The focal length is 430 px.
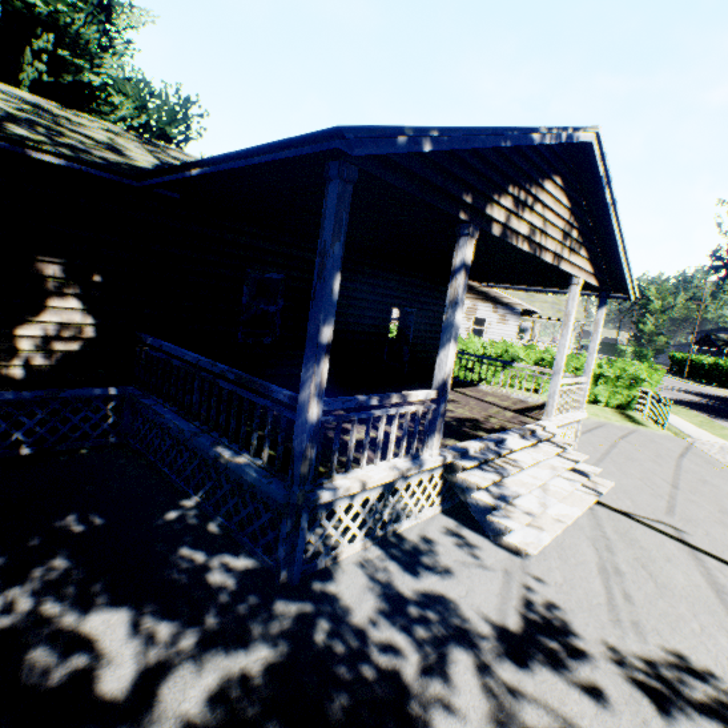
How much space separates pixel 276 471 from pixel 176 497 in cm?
237

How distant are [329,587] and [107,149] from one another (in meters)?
7.65

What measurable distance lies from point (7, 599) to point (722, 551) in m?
9.74

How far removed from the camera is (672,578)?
5.94m

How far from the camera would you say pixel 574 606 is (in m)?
5.05

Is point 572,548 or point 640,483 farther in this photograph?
point 640,483

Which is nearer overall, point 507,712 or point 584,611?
point 507,712

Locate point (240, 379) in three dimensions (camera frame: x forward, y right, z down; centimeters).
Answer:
(542, -154, 19)

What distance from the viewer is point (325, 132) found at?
133 inches

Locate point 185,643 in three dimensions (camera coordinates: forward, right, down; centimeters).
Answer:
(387, -156, 245)

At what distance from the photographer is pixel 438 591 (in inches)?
197

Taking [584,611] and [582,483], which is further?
[582,483]

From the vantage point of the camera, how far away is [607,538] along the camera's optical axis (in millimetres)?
6876

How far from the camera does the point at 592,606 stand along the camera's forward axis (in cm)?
509

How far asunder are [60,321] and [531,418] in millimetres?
9880

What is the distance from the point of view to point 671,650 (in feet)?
14.8

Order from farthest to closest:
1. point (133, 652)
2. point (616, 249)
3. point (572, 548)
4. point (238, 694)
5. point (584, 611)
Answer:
point (616, 249), point (572, 548), point (584, 611), point (133, 652), point (238, 694)

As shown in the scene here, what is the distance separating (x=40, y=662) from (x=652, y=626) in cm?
610

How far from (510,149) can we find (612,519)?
6.61m

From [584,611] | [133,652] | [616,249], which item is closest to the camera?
[133,652]

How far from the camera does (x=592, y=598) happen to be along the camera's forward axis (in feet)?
17.2

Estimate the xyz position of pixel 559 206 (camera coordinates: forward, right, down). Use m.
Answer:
(7.97, 3.76, -3.03)

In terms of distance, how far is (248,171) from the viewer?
447 centimetres
